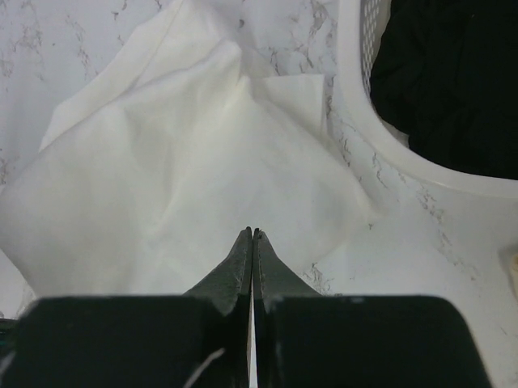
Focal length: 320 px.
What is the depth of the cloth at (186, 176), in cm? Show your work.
True span ≈ 28.0 cm
Opposite edges: (36, 292), (318, 75)
Apparent span = √((318 − 36)² + (292 − 75)²) = 356 px
Distance = focal length × true span / apparent span = 320 × 28.0 / 356 = 25.2 cm
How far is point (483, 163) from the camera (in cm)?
18.2
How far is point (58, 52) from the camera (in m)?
0.341
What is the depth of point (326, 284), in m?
0.244
